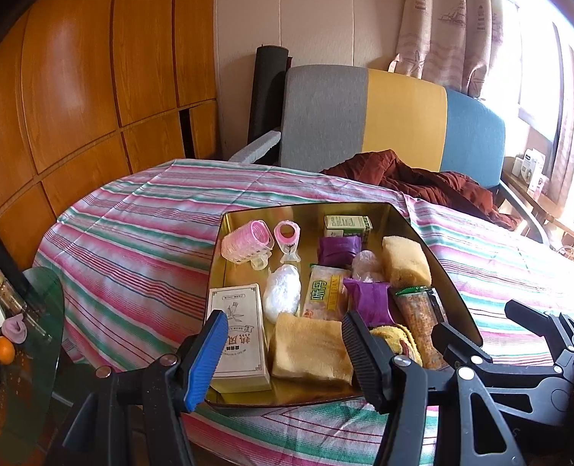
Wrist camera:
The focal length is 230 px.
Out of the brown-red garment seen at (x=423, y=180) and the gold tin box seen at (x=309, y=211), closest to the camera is the gold tin box.
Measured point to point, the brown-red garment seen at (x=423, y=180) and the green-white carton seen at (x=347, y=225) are 43 centimeters apart.
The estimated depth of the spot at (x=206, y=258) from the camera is 34 centimeters.
